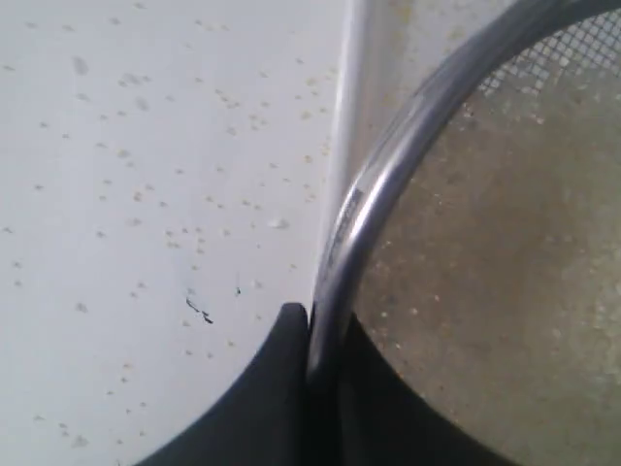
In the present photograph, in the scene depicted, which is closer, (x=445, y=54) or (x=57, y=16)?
(x=57, y=16)

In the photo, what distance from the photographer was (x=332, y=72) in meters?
0.180

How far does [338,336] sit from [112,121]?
120 mm

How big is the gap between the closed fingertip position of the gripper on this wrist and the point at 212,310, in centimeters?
7.6

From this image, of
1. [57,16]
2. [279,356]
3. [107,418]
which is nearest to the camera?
[279,356]

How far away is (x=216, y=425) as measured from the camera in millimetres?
68

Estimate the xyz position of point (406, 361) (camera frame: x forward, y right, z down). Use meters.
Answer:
(0.187, 0.038, 0.059)

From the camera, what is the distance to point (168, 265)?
18.0cm

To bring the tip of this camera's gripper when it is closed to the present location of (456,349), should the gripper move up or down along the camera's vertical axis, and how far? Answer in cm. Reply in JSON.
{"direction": "down", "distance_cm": 2.3}

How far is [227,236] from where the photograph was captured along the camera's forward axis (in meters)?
0.182

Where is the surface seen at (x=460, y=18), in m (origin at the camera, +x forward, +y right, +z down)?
(0.183, 0.057, -0.073)

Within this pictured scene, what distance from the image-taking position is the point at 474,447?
0.208 feet

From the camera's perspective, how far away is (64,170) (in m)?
0.169

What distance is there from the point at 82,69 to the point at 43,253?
0.218ft

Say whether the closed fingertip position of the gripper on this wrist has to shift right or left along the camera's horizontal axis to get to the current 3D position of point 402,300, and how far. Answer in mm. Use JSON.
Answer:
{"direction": "right", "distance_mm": 34}

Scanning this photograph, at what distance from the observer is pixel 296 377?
0.273 ft

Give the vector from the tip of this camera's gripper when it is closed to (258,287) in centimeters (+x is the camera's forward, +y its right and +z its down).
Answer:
(6.7, -2.2, -0.2)

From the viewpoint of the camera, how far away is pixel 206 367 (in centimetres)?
18.8

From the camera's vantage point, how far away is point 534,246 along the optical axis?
0.616ft

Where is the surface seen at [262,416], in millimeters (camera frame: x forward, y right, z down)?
(71, -7, 30)

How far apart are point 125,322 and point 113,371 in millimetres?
19

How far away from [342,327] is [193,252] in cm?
9.8

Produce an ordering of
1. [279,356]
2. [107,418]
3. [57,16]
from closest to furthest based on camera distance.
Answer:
[279,356]
[57,16]
[107,418]

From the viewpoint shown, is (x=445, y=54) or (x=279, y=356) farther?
(x=445, y=54)

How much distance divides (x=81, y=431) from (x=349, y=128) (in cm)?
15.3

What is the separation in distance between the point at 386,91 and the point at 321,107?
25mm
